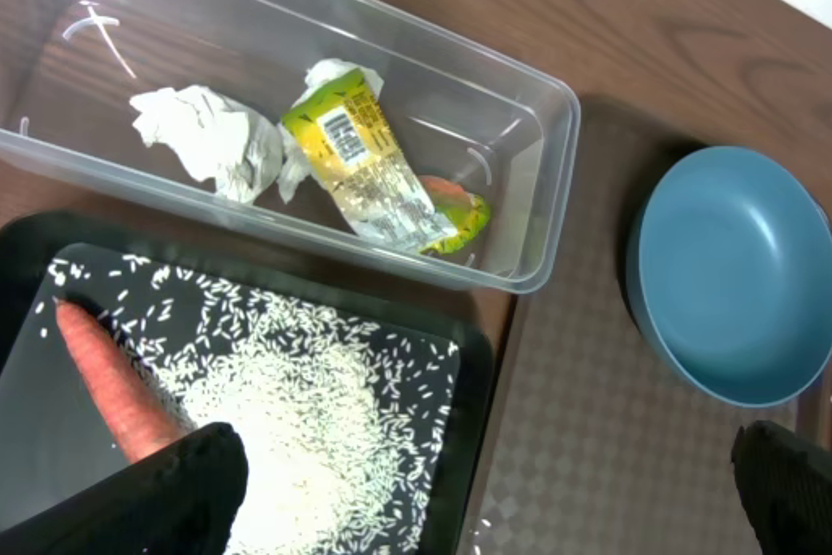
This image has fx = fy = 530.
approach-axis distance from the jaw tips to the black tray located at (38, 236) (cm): 19.9
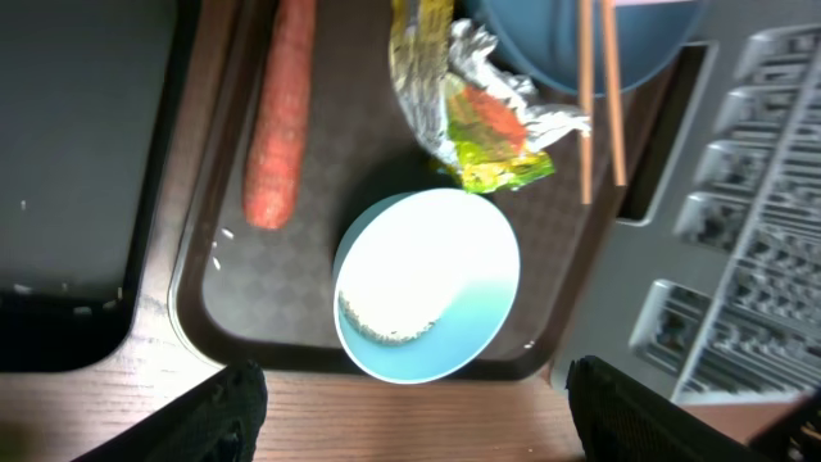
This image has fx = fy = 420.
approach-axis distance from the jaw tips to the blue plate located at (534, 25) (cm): 23.4
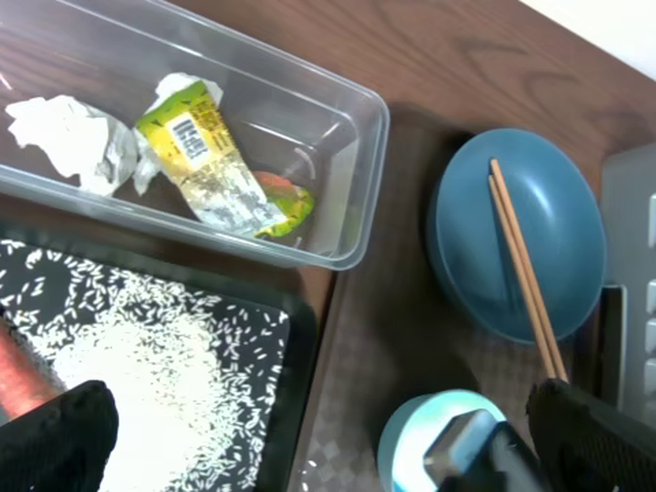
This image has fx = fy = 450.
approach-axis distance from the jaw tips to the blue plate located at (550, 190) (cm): 37.0
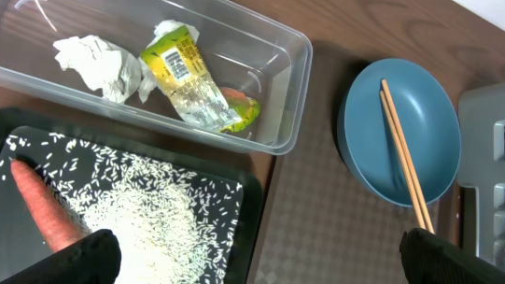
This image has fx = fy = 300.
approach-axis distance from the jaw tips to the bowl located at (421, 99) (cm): 36.7
